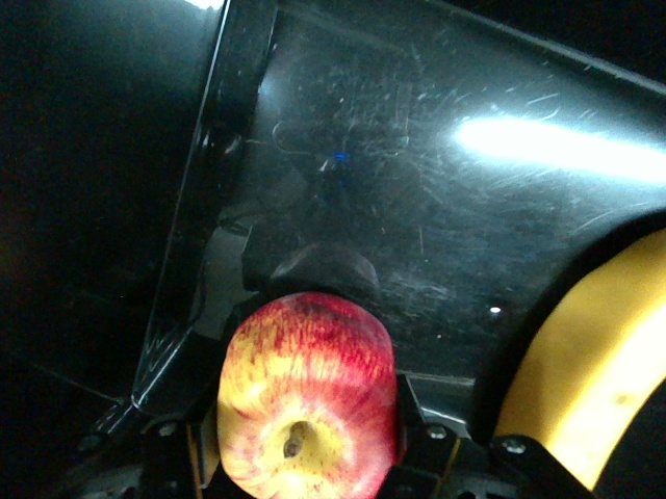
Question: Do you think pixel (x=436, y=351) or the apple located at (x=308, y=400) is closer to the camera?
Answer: It looks like the apple located at (x=308, y=400) is nearer.

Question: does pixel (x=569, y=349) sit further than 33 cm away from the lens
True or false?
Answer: false

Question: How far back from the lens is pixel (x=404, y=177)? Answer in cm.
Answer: The camera is 16.7 cm from pixel (x=404, y=177).

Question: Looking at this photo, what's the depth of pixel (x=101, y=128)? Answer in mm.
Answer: Maybe 167 mm.

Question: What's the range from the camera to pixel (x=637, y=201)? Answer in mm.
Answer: 167 mm from the camera.

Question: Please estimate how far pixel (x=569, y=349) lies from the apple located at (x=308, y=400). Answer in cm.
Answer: About 10.6 cm, straight-line.

